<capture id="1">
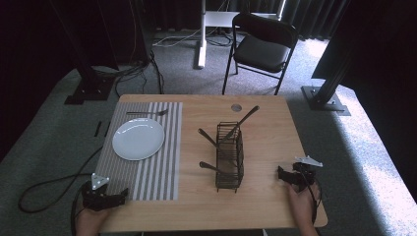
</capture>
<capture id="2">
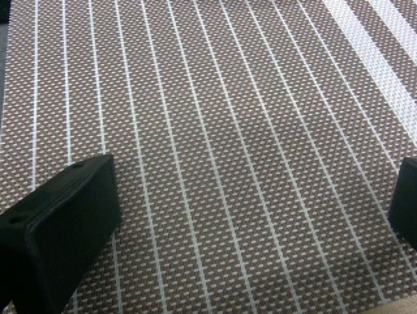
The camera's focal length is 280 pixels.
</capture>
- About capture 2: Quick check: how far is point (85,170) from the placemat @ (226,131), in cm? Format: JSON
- {"estimate_cm": 5.3}
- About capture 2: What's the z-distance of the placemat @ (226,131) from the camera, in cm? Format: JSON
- {"estimate_cm": 11.0}
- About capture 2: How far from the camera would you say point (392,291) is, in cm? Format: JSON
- {"estimate_cm": 8.2}
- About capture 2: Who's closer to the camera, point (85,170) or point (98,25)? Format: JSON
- {"estimate": "point (85,170)"}
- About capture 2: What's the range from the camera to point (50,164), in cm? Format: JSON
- {"estimate_cm": 10.0}
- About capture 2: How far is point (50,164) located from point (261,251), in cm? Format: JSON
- {"estimate_cm": 7.7}
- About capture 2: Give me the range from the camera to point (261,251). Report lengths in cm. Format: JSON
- {"estimate_cm": 9.0}
